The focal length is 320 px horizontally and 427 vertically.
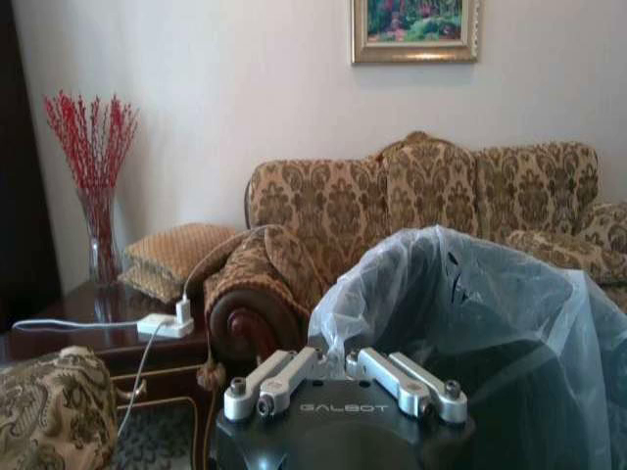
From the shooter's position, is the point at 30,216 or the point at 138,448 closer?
the point at 138,448

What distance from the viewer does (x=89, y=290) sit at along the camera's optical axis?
1631 millimetres

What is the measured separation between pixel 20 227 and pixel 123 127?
0.631 meters

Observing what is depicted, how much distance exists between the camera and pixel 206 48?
1841mm

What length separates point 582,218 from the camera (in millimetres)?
1873

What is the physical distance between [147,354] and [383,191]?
4.233 feet

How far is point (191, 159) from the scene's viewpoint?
6.243 ft

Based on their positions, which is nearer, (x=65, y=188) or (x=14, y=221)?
(x=14, y=221)

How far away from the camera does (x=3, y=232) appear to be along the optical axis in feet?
4.992

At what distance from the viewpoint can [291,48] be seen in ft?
6.252

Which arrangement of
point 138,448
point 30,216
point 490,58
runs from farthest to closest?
point 490,58, point 30,216, point 138,448

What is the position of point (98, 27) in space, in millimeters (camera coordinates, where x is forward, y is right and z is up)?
(1753, -1217, 867)

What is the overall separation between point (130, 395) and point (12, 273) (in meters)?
0.950

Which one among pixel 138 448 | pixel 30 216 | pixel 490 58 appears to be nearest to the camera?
pixel 138 448

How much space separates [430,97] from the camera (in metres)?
2.053

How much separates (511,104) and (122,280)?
249.6 centimetres

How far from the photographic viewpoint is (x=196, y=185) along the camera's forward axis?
75.73 inches

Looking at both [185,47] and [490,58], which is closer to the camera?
[185,47]

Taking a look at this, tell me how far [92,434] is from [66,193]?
164.5 centimetres

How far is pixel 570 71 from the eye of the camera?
2136 millimetres

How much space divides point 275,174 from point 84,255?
48.88 inches

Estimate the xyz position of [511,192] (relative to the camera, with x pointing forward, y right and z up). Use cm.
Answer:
(183.7, 113.5, 19.1)

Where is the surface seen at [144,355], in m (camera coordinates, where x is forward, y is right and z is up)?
(1.132, -0.621, -0.324)
